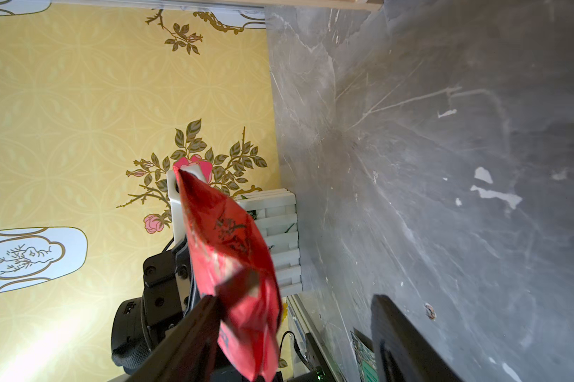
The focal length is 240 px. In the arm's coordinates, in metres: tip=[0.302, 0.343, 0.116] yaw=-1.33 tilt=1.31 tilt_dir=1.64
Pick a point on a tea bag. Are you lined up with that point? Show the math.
Tea bag: at (231, 252)
Spot straight below the gripper: (292, 307)
Offset right in the image ≈ -0.007 m
Offset up in the image ≈ 0.023 m
Image right, in the arm's axes = (cos(yaw), sin(yaw)) = (cos(-1.33), sin(-1.33)) = (0.238, -0.971)
Image up, in the arm's axes = (-sin(yaw), cos(yaw)) = (0.971, 0.238)
Move = offset right × image right + offset up × image up = -0.007 × (0.238, -0.971) + 0.023 × (0.971, 0.238) = (0.021, 0.012) m
Target = tip + move = (0.302, 0.343) + (0.021, 0.012) = (0.323, 0.355) m
Length of the move = √(0.021² + 0.012²) = 0.024 m
Lined up (within 0.02 m)? 0.024 ≥ 0.02, so no
